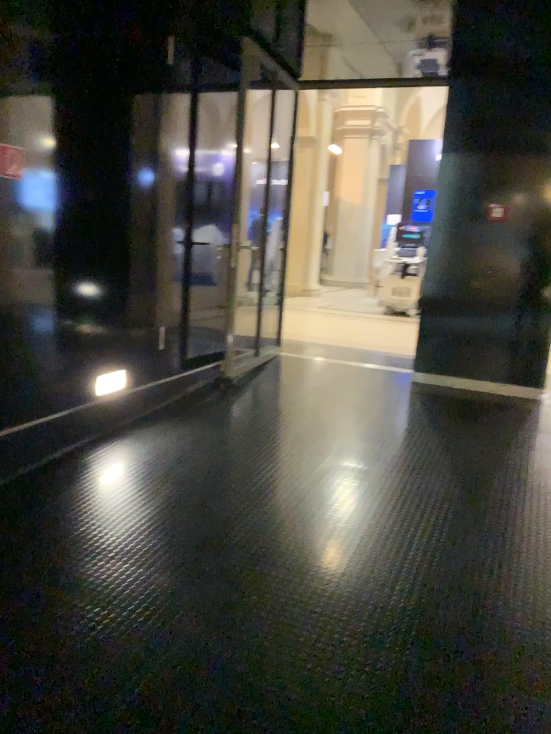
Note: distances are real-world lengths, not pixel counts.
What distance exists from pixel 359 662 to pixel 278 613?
35 centimetres

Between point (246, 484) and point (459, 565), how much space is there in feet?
3.78

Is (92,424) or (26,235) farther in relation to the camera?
(92,424)

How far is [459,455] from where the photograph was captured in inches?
146

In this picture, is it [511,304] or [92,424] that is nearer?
[92,424]

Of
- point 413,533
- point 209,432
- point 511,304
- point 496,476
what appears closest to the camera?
point 413,533

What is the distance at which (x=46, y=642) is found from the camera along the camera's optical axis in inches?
78.8

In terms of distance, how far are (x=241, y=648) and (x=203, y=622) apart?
0.19 meters

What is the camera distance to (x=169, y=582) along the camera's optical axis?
2.37m

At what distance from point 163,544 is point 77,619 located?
0.55 m

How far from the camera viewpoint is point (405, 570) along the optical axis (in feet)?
8.24

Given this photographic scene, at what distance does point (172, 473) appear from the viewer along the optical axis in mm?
3320

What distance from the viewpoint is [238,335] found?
4957mm

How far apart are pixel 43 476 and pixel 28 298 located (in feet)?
3.05

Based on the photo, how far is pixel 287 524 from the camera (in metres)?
2.84

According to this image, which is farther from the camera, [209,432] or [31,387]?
[209,432]

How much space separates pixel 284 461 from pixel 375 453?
589 mm

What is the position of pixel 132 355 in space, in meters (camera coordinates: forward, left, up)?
(4.14, 0.96, 0.02)

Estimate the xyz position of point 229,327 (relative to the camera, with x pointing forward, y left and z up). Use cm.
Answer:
(491, 36, 26)

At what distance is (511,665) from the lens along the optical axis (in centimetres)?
203

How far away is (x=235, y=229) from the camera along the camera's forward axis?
15.4ft

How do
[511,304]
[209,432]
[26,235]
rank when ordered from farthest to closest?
[511,304], [209,432], [26,235]

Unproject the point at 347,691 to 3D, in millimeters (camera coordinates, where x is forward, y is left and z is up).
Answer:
(1854, -220, -1006)
